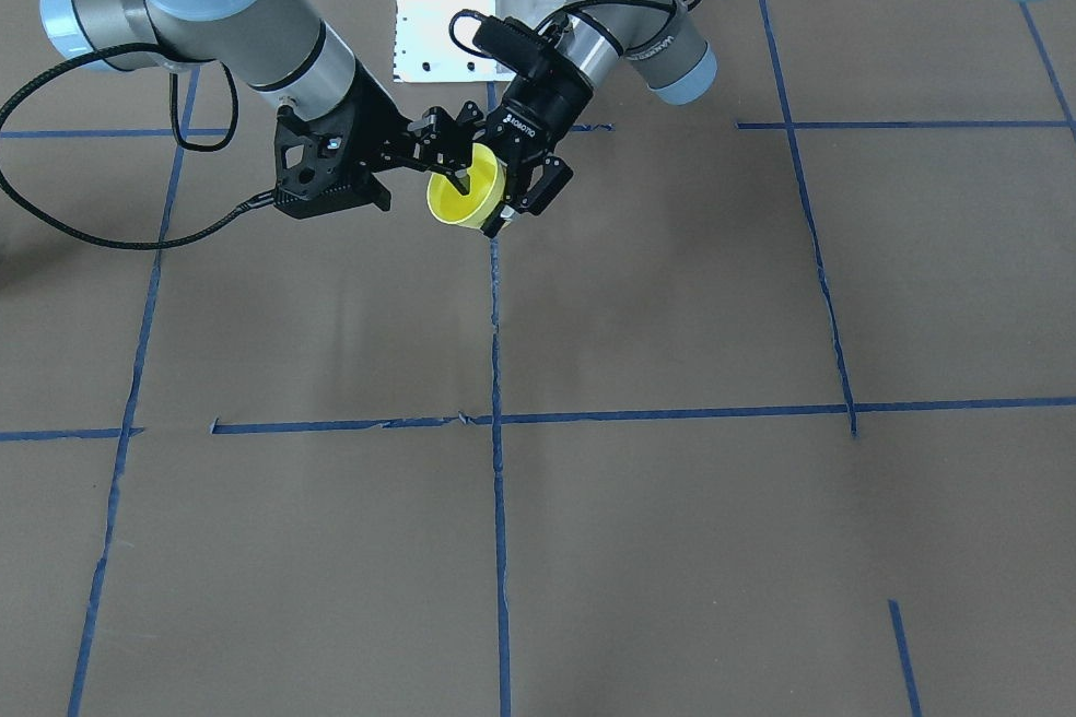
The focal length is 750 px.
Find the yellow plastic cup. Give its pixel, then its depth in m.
(486, 169), 0.768 m
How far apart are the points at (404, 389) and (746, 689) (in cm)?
46.7
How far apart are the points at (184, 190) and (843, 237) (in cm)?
82.7
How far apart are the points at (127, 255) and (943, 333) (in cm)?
96.7
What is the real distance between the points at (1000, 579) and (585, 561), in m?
0.43
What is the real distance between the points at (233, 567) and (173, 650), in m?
0.09
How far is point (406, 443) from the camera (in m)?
0.82
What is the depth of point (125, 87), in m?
1.00
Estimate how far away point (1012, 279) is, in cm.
93.7
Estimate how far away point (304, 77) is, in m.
0.55
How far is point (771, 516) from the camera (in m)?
0.81
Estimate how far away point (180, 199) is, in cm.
92.7
